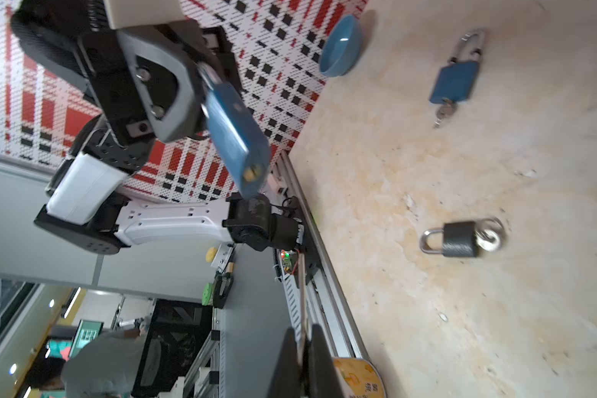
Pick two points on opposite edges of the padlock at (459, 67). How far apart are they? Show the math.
True span ~ 9.2 cm
Edge pixels: (448, 100), (474, 29)
Apparent span = sqrt((474 - 448)**2 + (100 - 29)**2) = 76 px
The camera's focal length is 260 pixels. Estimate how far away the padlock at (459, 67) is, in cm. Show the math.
Depth = focal length * true span / apparent span = 260 * 9.2 / 76 = 31.5 cm
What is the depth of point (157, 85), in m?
0.164
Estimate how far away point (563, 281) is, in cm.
18.4
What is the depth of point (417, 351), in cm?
26.0
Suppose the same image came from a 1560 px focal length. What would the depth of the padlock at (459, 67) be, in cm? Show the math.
Depth = focal length * true span / apparent span = 1560 * 9.2 / 76 = 188.8 cm
